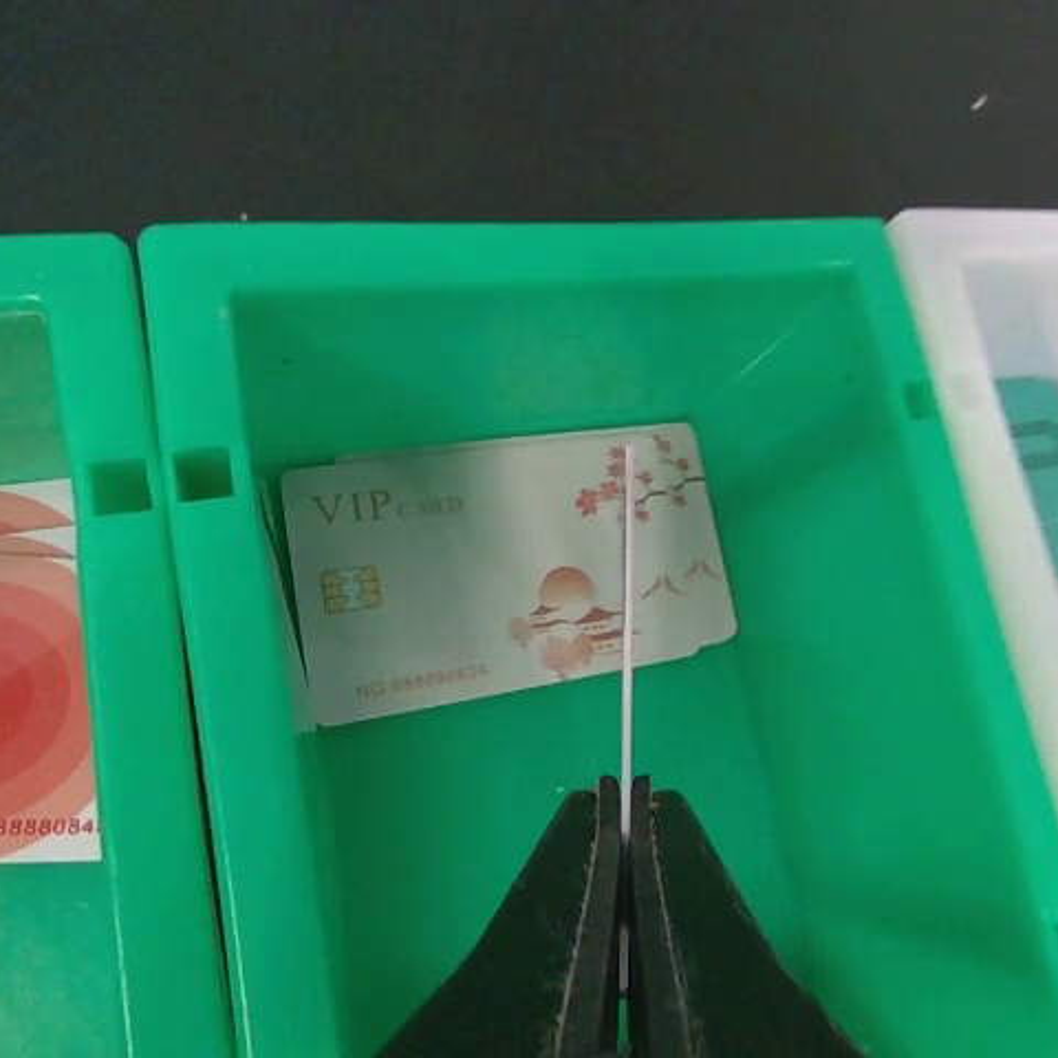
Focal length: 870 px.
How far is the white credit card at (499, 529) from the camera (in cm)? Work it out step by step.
Real span ≈ 5.5 cm
Endpoints: (485, 444), (527, 687)
Span in pixels = √((527 − 485)² + (687 − 444)²) = 247 px
Depth = focal length × real span ÷ span in pixels = 870 × 5.5 ÷ 247 = 19.4 cm
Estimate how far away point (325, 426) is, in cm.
16.7
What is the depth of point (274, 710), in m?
0.104
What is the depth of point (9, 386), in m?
0.126
